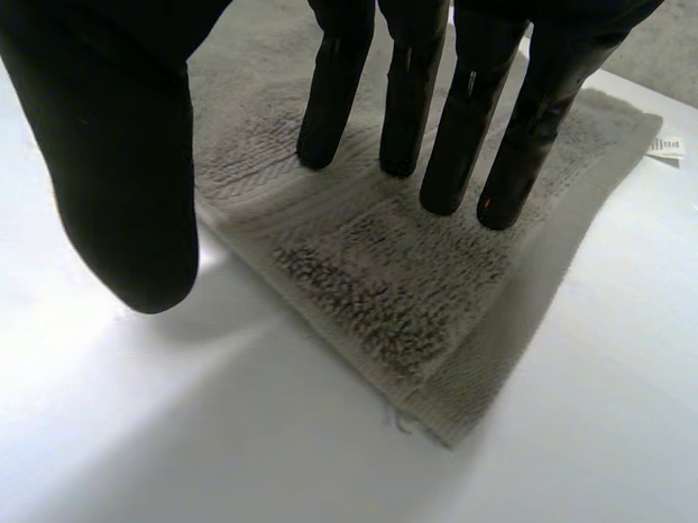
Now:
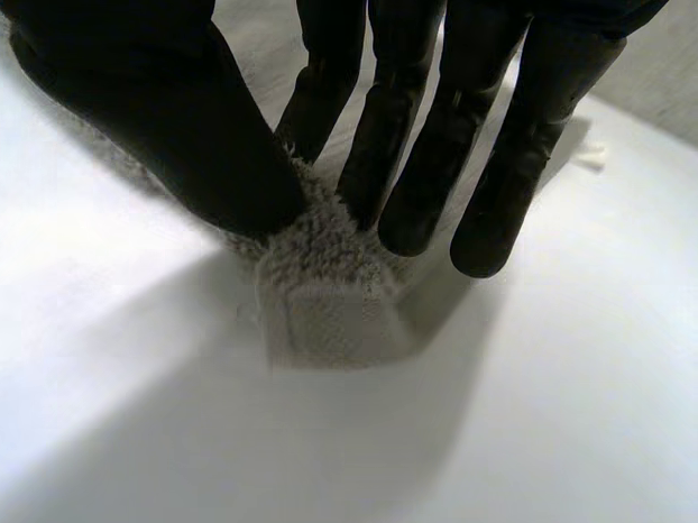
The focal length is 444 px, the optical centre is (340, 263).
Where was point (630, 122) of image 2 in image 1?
[697, 115]
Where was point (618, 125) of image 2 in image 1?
[686, 118]
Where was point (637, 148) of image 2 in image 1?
out of view
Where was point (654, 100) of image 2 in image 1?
out of view
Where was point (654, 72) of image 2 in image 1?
out of view
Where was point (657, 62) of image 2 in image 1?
out of view
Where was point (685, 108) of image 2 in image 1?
out of view
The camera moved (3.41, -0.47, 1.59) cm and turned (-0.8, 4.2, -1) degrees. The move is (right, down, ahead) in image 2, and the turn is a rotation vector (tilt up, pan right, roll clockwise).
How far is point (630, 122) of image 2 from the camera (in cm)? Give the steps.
Match in image 1: (697, 115)
Lens distortion: small
Without the rotation = (697, 115) rotated by (0.8, -4.2, 1) degrees = (650, 122)
Shift in x = 650 - 630 = 20 px
Pixels from centre = 650 - 340 = 310 px
Depth = (focal length * move right - pixels from centre * move ahead) / shift = (444 * 3.41 - 310 * 1.59) / 20 = (1514.04 - 492.9) / 20 = 1021.14 / 20 = 51.1 cm
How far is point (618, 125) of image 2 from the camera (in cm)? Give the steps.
Match in image 1: (686, 118)
Lens distortion: small
Without the rotation = (686, 118) rotated by (0.8, -4.2, 1) degrees = (640, 124)
Shift in x = 640 - 618 = 22 px
Pixels from centre = 640 - 340 = 300 px
Depth = (focal length * move right - pixels from centre * move ahead) / shift = (444 * 3.41 - 300 * 1.59) / 22 = (1514.04 - 477) / 22 = 1037.04 / 22 = 47.1 cm
